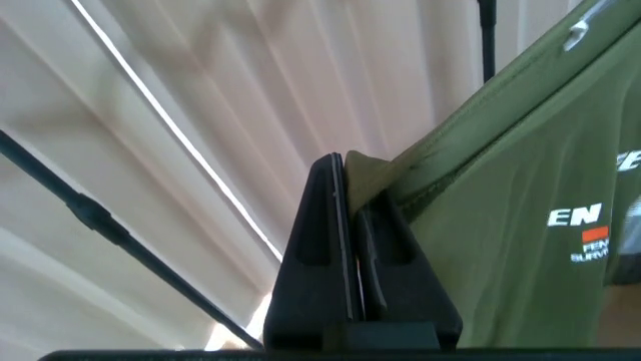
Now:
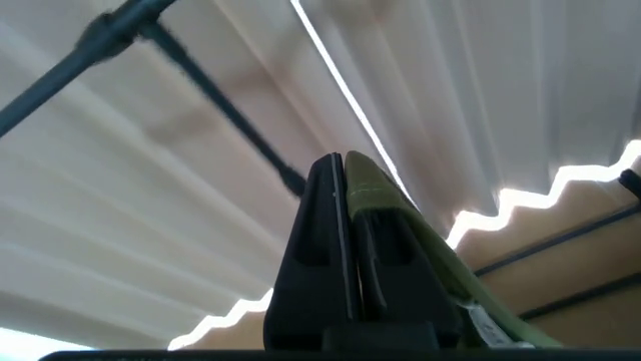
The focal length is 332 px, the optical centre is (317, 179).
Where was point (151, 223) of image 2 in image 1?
out of view
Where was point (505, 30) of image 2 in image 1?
[320, 83]
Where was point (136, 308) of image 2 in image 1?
out of view
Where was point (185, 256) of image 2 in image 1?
out of view
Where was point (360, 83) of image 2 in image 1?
[190, 124]
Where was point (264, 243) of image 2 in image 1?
[109, 311]
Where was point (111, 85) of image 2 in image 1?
out of view
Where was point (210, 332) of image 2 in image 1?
out of view
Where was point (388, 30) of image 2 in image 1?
[214, 77]
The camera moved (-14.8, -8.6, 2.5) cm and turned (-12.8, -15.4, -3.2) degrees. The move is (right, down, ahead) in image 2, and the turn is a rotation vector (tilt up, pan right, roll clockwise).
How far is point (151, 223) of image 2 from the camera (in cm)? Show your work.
In image 1: out of view, so can't triangulate
Estimated depth ≈ 89.4 cm
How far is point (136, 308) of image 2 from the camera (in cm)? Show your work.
In image 1: out of view, so can't triangulate
Estimated depth ≈ 121.8 cm
